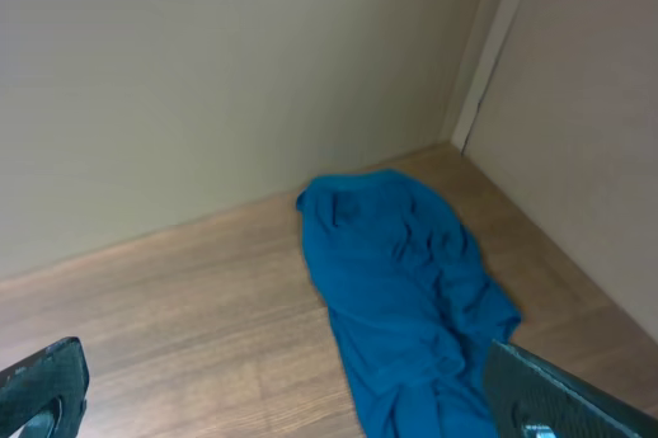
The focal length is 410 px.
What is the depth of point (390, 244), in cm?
62.4
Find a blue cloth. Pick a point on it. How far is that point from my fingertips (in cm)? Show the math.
Where the fingertips would meet: pixel (292, 359), depth ~ 9.5 cm
Blue cloth: pixel (419, 309), depth ~ 53.9 cm
Ahead = object depth - fingertip depth = 53.9 - 9.5 = 44.4 cm
Right of the fingertips ~ 16.6 cm
Down from the fingertips ~ 9.7 cm
Total distance = sqrt(ahead**2 + right**2 + down**2) = sqrt(44.4**2 + 16.6**2 + 9.7**2) = 48.4 cm
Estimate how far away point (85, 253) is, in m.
0.70
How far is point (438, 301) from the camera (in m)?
0.55
